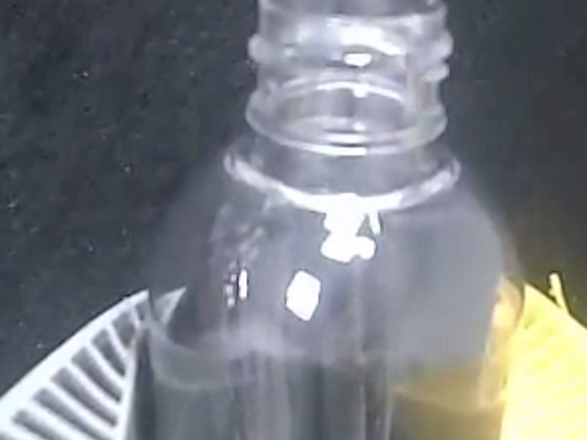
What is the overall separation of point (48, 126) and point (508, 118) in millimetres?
111

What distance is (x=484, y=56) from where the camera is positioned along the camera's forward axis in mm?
228

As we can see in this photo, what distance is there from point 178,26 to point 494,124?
8.1 cm

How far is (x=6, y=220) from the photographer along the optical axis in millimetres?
199

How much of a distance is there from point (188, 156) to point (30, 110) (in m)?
0.037

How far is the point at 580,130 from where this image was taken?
226 millimetres

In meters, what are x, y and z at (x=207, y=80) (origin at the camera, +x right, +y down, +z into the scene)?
(-0.020, -0.033, 0.215)

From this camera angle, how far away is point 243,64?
0.713ft

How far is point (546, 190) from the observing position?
22.0 centimetres

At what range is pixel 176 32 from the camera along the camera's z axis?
0.217 m

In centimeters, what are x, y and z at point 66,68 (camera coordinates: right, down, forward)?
(-5.3, -3.5, 21.0)

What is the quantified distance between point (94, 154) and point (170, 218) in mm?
23

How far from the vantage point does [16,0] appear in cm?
21.3

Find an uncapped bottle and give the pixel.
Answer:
(347, 196)

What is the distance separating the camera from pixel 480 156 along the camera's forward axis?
0.220m
